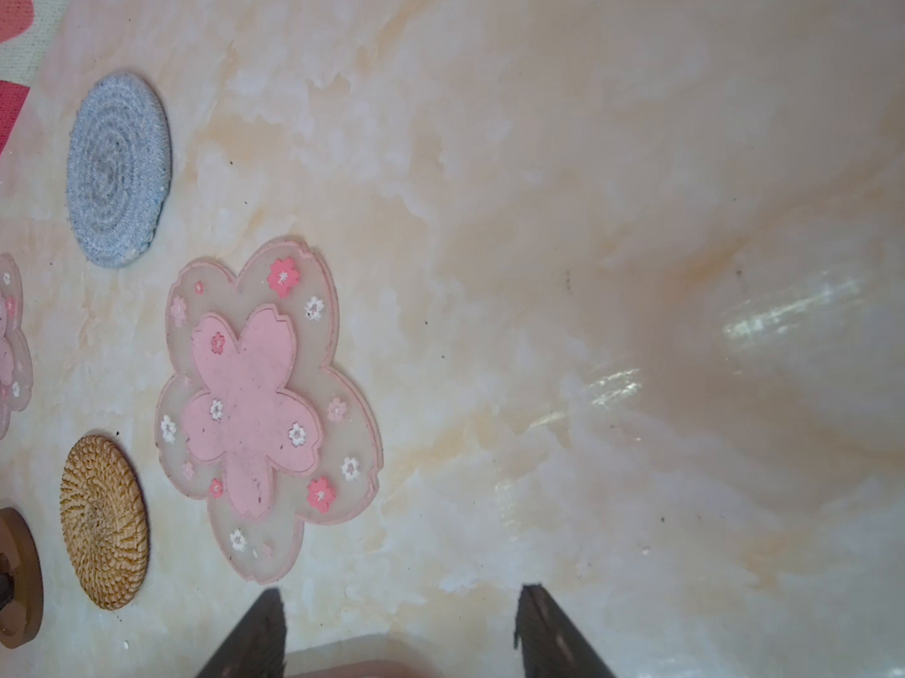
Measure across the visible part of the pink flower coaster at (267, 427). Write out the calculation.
Actual size: about 13.8 cm
Opposite edges: (213, 261), (299, 547)
Size in the image = sqrt((299 - 213)^2 + (547 - 261)^2) = 299 px
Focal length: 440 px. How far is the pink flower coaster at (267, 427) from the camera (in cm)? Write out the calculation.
Depth = focal length * actual size / size in the image = 440 * 13.8 / 299 = 20.3 cm
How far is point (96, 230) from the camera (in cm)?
27.0
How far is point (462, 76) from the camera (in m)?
0.149
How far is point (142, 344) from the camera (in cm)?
26.2
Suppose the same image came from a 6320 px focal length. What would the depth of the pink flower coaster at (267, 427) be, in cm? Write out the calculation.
Depth = focal length * actual size / size in the image = 6320 * 13.8 / 299 = 291.7 cm
